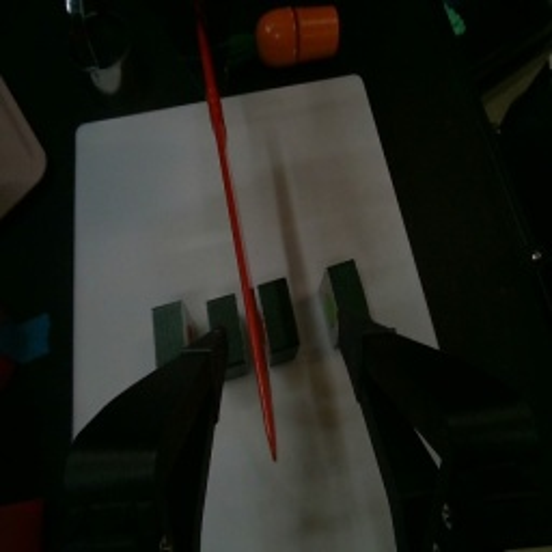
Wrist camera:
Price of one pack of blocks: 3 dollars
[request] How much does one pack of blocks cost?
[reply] One pack of blocks costs 3 dollars.
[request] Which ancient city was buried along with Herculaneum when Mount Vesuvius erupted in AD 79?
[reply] The ancient city of Pompeii was buried by that eruption.
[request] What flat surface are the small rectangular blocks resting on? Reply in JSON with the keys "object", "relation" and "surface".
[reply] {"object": "blocks", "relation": "on", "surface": "white board"}
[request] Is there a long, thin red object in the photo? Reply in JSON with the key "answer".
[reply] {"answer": "yes"}
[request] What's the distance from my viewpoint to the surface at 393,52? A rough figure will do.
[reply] 32 cm.
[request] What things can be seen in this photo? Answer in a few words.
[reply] White board, dark green blocks, red stick, orange container, black gripper
